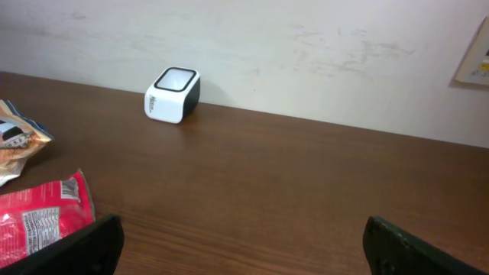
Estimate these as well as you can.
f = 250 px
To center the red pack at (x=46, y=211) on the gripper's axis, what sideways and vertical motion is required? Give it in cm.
To center the red pack at (x=46, y=211) on the tool axis, the gripper moves 19.8 cm to the left and 10.0 cm down.

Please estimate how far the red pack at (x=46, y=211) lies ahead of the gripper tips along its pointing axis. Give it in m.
The forward distance from the fingertips along the gripper's axis to the red pack at (x=46, y=211) is 0.121 m.

